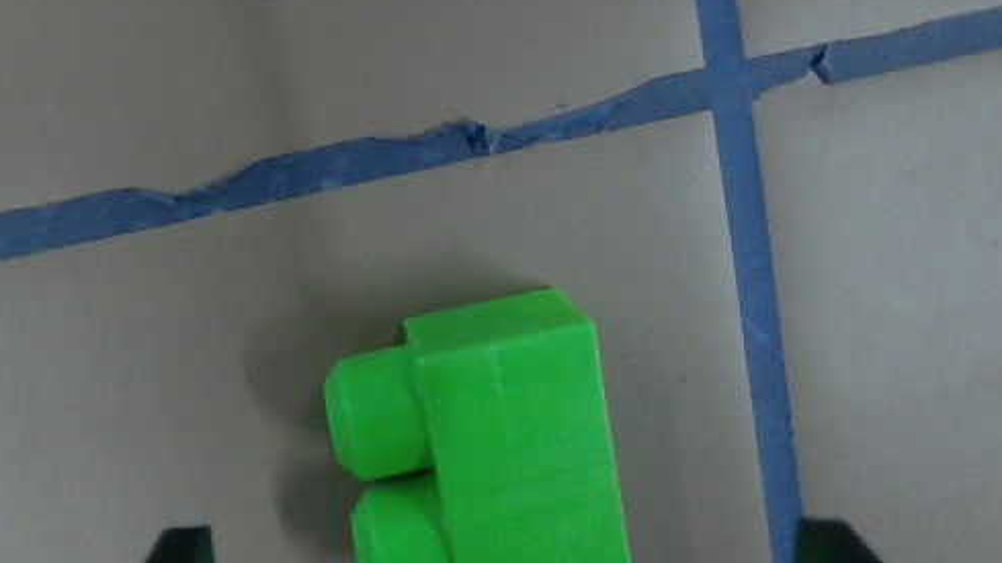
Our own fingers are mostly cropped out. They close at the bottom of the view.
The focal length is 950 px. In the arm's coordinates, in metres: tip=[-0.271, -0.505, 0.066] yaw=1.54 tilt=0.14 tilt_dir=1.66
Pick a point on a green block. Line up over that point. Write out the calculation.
Green block: pixel (480, 422)
Going straight down, the gripper lands at: (463, 470)
Error right in the picture ~ 0.004 m
Error up in the picture ~ 0.010 m
Picture right, in the arm's axes = (cos(yaw), sin(yaw)) = (cos(1.54), sin(1.54)) = (0.031, 1.000)
Picture up, in the arm's axes = (-sin(yaw), cos(yaw)) = (-1.000, 0.031)
Move = error right * picture right + error up * picture up = 0.004 * (0.031, 1.000) + 0.010 * (-1.000, 0.031) = (-0.010, 0.004) m
Target = tip + move = (-0.271, -0.505) + (-0.010, 0.004) = (-0.281, -0.501) m
Length of the move = sqrt((-0.010)**2 + 0.004**2) = 0.011 m
Lined up to begin with (within 0.02 m)? 0.011 < 0.02, so yes
